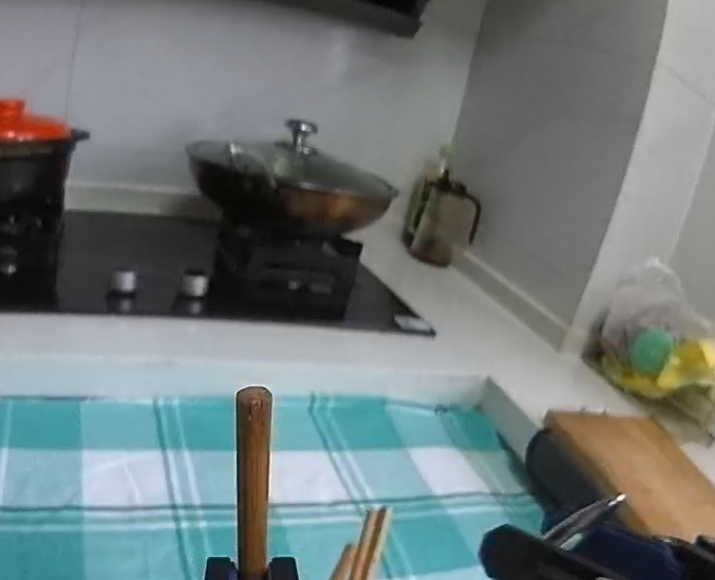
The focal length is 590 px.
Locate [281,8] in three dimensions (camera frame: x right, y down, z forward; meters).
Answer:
(-0.115, -0.540, 1.016)

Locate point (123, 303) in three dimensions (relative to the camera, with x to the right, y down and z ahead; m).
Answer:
(-0.270, 0.009, 0.648)

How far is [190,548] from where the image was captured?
0.413m

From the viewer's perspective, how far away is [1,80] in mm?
857

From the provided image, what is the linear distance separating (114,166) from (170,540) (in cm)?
79.9

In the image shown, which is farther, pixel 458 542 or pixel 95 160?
pixel 95 160

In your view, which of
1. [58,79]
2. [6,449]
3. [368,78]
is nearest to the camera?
[6,449]

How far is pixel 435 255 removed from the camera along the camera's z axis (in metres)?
1.193

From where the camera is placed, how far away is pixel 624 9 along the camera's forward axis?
2.705 feet

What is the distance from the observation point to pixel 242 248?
2.776ft

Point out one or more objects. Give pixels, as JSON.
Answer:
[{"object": "brown chopstick", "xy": [253, 482]}]

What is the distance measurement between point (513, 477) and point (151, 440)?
0.413 m

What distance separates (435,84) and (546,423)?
798 mm

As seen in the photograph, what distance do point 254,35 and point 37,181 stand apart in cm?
52.2

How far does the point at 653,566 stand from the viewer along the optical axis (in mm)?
125

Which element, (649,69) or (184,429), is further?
(649,69)

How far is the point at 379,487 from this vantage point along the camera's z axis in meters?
0.558

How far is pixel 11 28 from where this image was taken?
32.67 inches
